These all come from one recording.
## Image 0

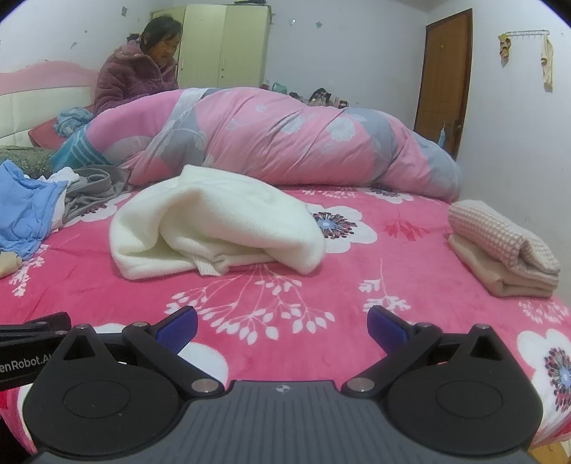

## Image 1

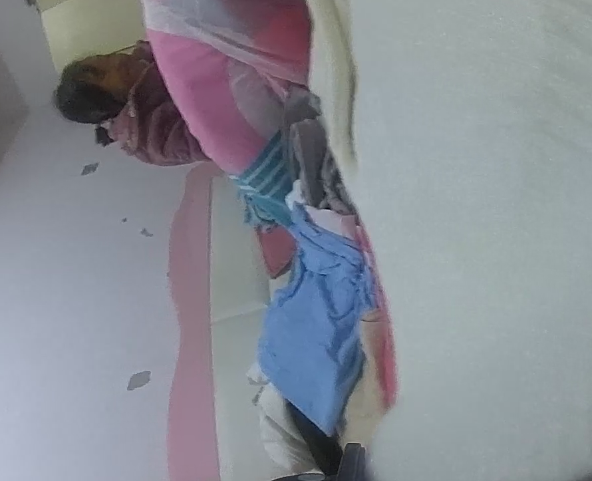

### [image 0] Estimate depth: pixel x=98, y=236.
approx. 42.0 cm

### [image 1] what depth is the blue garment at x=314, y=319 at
approx. 62.7 cm

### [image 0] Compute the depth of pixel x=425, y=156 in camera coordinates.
approx. 85.3 cm

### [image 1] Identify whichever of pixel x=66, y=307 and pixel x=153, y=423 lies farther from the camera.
pixel x=66, y=307

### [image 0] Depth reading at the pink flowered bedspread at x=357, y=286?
approx. 38.2 cm

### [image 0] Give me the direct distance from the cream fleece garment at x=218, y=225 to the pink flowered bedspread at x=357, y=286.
approx. 22.0 cm

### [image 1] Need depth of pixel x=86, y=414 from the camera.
approx. 138.2 cm

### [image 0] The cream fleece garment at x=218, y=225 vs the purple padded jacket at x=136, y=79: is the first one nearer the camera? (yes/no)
yes

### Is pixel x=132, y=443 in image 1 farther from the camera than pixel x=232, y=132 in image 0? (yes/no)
yes

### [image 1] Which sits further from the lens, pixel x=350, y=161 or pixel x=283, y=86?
pixel x=283, y=86

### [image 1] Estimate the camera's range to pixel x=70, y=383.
approx. 147.0 cm

